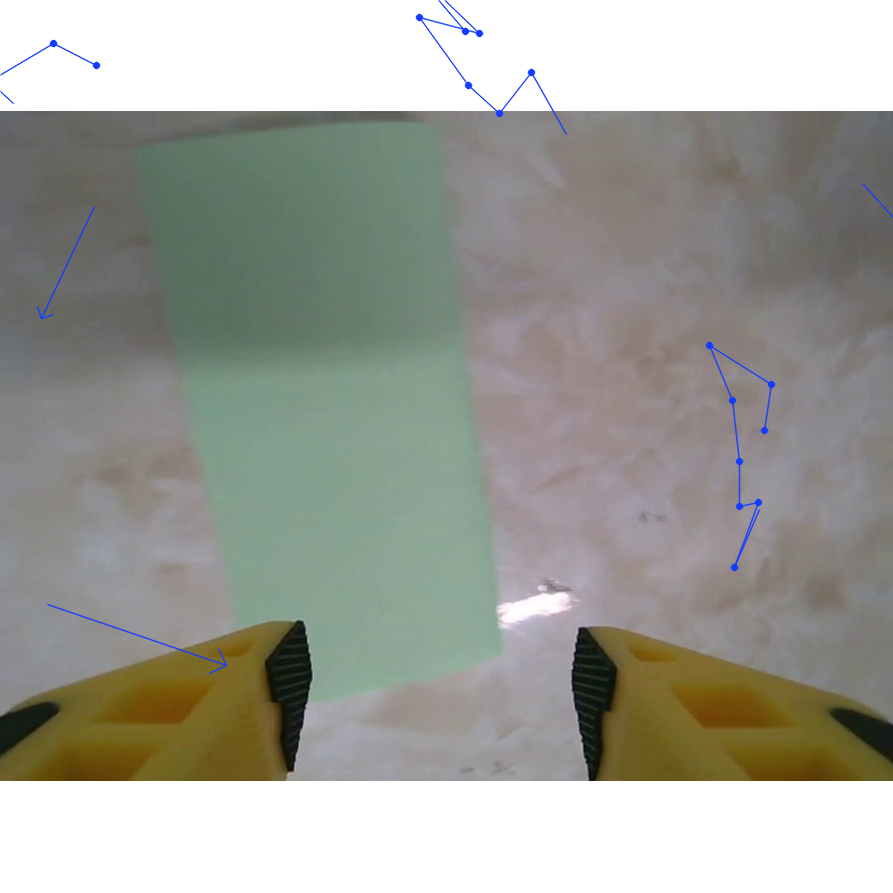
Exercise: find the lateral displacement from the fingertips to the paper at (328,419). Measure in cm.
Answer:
It's 4.0 cm to the left.
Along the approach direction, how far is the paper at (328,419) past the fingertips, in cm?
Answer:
11.2 cm.
